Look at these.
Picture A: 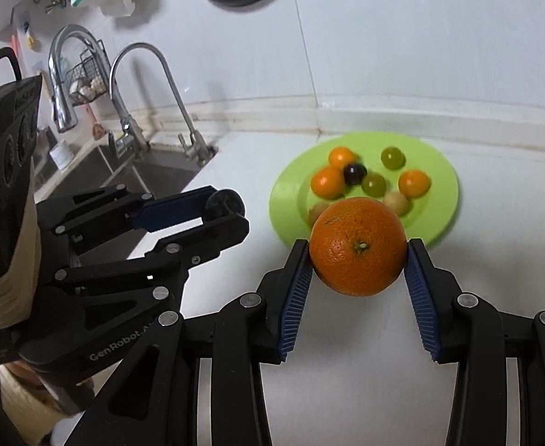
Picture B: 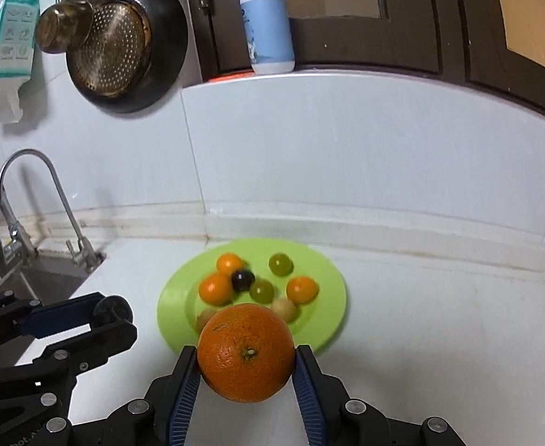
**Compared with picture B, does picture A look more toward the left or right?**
left

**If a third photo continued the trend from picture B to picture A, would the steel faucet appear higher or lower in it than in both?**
higher

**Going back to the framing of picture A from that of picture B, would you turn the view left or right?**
left

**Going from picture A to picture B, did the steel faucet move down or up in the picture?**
down

